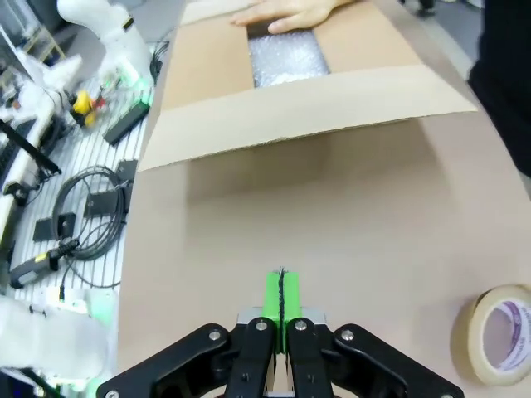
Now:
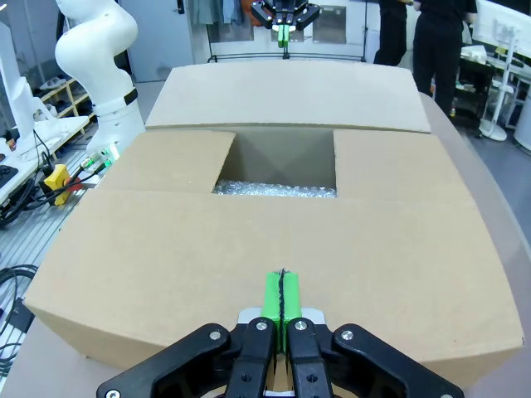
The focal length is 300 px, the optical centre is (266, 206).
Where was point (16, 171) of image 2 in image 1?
[34, 120]
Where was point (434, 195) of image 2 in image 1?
[363, 21]
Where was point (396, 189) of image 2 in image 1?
[342, 21]
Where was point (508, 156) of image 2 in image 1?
[462, 17]
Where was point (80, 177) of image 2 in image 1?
[102, 95]
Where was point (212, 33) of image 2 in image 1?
out of view
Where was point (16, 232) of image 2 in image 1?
[57, 160]
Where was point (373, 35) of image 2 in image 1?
out of view
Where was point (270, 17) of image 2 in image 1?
out of view
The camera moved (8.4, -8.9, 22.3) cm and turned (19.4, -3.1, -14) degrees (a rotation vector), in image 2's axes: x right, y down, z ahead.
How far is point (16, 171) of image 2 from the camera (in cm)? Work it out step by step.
In image 1: (34, 120)
Lens distortion: too large to triangulate
Depth by eye ≈ 67.5 cm
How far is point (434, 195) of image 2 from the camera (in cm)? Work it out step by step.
In image 1: (363, 21)
Lens distortion: too large to triangulate
Depth by eye ≈ 22.2 cm
